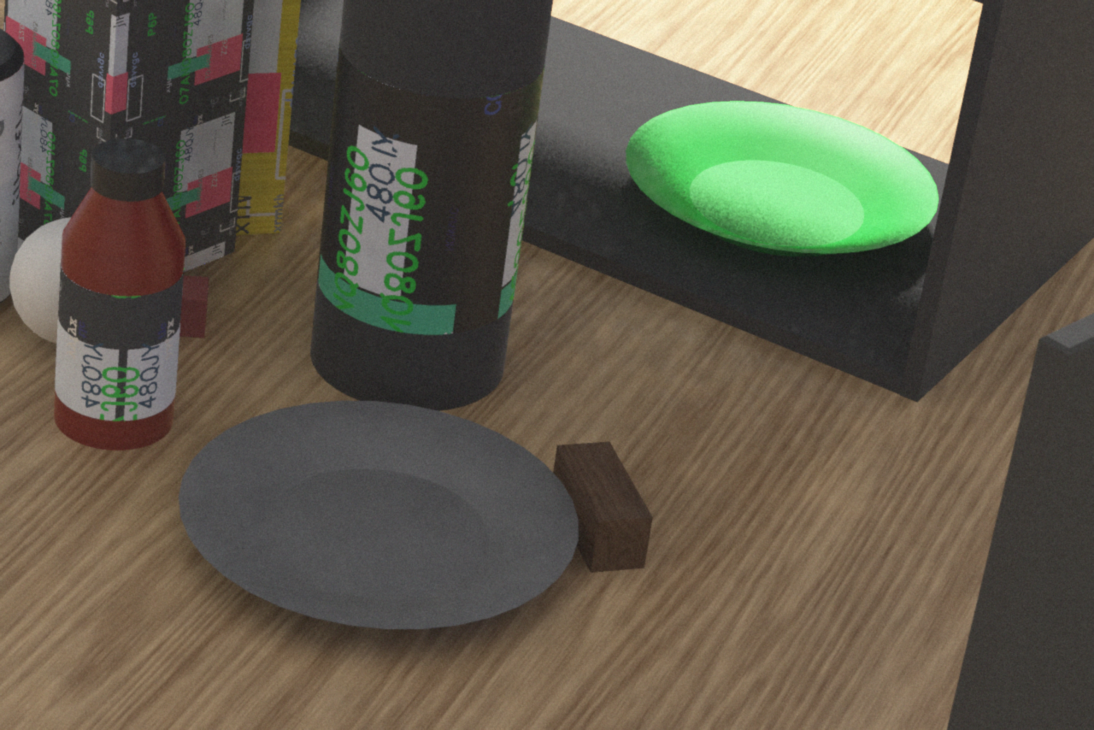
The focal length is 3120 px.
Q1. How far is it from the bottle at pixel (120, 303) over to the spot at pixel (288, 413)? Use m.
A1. 0.09 meters.

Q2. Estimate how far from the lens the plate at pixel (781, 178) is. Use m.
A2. 1.58 meters.

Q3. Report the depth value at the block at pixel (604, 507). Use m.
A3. 1.28 meters.

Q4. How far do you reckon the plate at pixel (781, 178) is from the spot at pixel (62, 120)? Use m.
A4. 0.38 meters.

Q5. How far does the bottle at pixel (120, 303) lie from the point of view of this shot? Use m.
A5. 1.28 meters.

